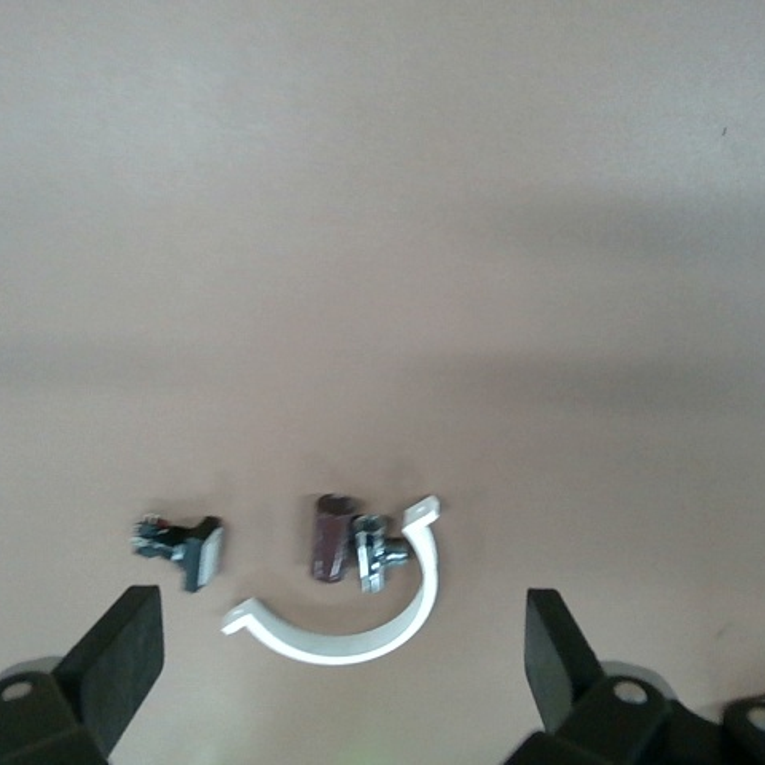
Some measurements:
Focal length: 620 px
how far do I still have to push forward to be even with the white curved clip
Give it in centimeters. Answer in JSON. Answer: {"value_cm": 31.9}
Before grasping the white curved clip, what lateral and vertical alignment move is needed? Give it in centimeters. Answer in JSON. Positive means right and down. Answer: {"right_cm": -6.4, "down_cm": 17.0}
